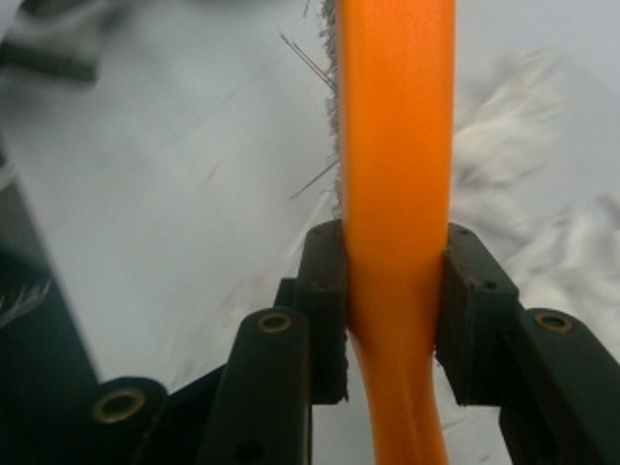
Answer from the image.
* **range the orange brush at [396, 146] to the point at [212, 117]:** 222mm
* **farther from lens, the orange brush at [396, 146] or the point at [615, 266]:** the point at [615, 266]
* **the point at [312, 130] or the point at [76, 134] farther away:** the point at [76, 134]
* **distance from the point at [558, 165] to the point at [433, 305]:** 166mm
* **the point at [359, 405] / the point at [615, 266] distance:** 142mm
